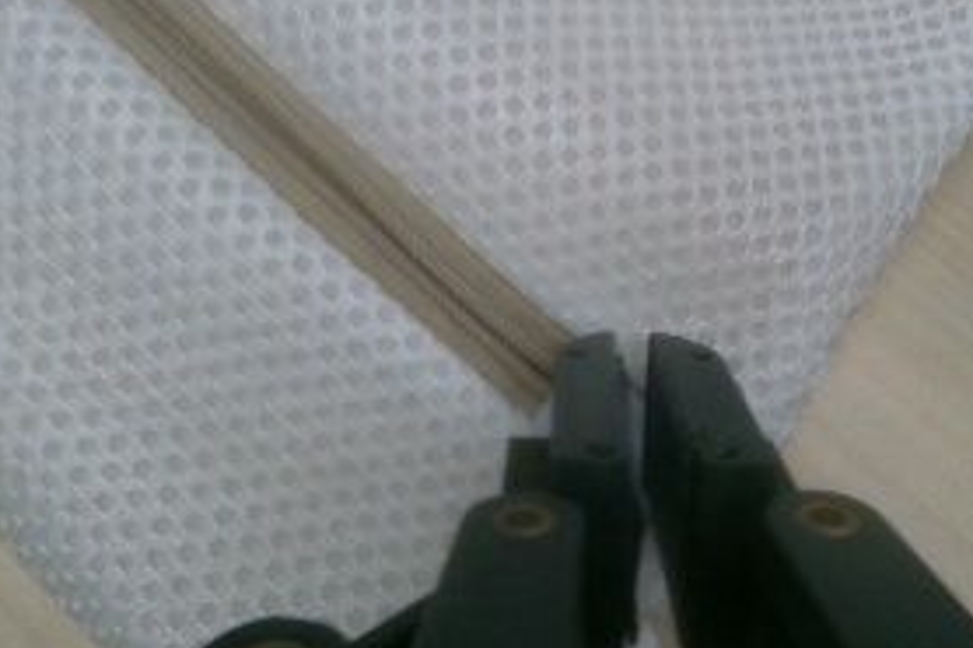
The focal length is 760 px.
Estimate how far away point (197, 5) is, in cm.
10.2
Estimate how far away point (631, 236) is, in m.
0.10
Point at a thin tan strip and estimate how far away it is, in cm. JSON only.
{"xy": [295, 138], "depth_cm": 10.1}
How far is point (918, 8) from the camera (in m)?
0.11
